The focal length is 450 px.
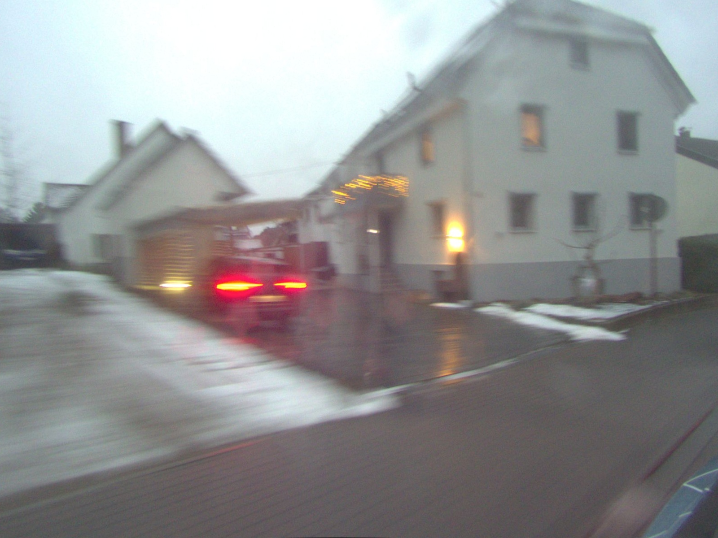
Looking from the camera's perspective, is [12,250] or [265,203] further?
[12,250]

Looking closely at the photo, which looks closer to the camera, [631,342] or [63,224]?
[631,342]

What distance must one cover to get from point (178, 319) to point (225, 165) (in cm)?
653

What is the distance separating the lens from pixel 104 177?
62.5 ft

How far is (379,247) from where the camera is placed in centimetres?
1923

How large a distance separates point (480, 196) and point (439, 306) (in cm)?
337

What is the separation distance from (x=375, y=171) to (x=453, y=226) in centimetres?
395

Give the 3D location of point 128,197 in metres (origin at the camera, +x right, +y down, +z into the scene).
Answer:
(-6.34, -1.91, 11.98)

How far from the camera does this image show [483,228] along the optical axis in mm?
13301

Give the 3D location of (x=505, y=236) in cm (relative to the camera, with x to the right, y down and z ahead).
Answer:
(438, -95, 1359)

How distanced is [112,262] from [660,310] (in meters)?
15.5

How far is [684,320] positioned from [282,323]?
31.0ft

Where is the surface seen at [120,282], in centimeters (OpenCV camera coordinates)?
(-712, 38, 1303)

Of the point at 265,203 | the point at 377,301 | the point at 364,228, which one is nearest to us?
the point at 265,203

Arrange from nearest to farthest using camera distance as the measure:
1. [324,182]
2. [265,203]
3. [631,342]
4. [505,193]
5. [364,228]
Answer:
1. [631,342]
2. [265,203]
3. [505,193]
4. [364,228]
5. [324,182]

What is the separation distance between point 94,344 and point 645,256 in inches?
642

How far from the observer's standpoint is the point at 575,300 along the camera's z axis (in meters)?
12.8

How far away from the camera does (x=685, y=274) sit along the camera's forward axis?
16105 mm

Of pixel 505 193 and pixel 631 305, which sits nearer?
pixel 631 305

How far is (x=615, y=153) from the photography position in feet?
49.0

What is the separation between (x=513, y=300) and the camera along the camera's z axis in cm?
1338

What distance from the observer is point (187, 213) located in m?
8.83

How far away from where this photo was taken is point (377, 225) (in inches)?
755
